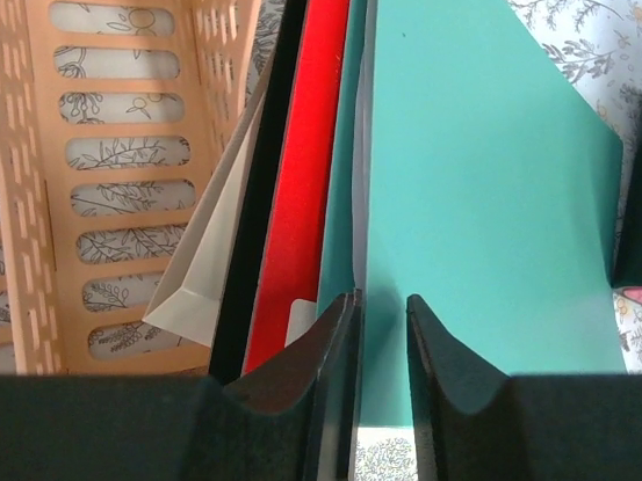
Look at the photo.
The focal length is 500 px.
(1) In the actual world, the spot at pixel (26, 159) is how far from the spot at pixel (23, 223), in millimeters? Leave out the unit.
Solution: 36
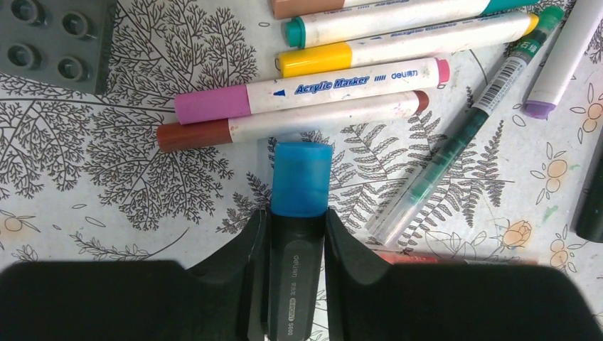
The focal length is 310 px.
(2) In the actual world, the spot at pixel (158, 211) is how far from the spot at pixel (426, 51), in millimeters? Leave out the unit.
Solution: 144
